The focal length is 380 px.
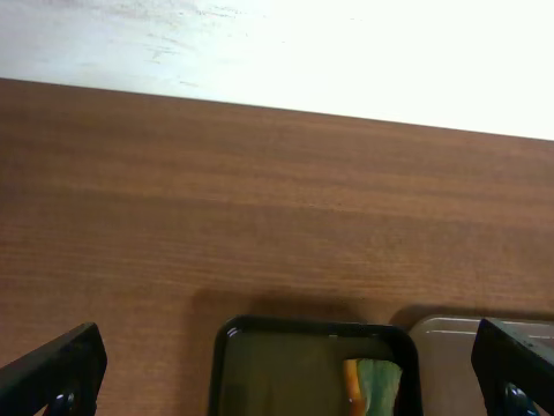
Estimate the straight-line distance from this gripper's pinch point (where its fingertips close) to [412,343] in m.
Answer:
0.298

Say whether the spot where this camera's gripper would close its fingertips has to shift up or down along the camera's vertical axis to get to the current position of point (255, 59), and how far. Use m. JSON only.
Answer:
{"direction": "up", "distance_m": 0.210}

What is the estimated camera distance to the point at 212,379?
13.78 inches

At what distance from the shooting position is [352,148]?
501 millimetres

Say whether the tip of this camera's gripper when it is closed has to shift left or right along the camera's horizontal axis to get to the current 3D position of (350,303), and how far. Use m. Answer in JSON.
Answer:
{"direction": "right", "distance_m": 0.077}

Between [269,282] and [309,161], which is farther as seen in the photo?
[309,161]

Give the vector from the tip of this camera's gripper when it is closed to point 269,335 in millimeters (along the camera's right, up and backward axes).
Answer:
(-10, -94, -282)

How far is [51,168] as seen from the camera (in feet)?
1.449

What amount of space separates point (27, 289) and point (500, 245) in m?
0.534

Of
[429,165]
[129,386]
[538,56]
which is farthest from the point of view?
[429,165]

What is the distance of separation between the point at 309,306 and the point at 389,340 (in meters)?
0.087

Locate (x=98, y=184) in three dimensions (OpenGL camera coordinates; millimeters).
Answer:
(-205, 27, -438)

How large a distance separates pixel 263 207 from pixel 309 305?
12.6 cm

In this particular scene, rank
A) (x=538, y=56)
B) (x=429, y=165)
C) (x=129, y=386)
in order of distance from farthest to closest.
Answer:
(x=429, y=165) → (x=538, y=56) → (x=129, y=386)

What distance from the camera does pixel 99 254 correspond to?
1.314 feet

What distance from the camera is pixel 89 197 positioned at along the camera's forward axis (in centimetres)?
43.0

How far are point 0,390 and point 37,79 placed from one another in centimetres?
54.0

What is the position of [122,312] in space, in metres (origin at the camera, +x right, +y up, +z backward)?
(-0.153, -0.104, -0.376)

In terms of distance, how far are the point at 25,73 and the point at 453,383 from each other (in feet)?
2.039

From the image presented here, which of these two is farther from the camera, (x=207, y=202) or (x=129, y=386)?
(x=207, y=202)

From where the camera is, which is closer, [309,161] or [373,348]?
[373,348]

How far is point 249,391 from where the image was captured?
353 mm

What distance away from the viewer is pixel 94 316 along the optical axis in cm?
37.2

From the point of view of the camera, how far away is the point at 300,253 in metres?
0.424

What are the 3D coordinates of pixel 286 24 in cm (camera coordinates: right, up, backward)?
(1.1, 19.7, -40.3)

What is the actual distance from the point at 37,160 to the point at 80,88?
0.116 metres

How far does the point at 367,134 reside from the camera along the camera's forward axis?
51.4 centimetres
